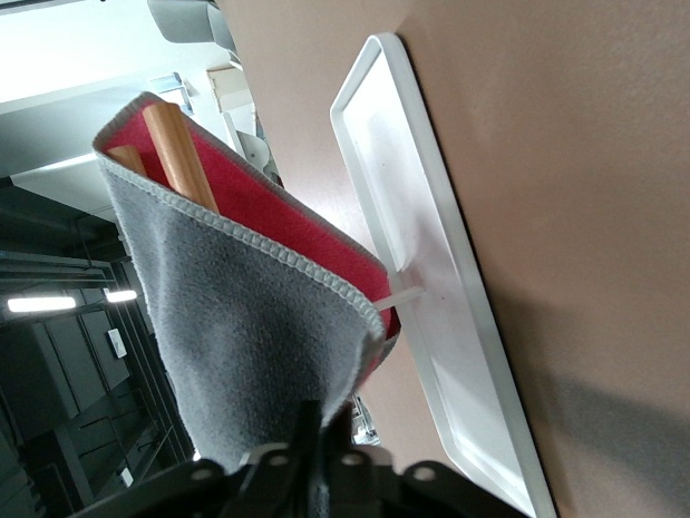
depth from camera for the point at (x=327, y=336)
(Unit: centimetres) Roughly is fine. 16 centimetres
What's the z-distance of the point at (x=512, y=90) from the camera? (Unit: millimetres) 120 millimetres
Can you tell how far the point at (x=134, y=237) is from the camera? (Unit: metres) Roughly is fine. 0.19 metres
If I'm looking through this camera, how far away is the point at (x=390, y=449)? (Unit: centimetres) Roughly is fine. 52 centimetres
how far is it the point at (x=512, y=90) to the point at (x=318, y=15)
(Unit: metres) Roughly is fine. 0.17 metres
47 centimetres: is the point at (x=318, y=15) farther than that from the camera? No
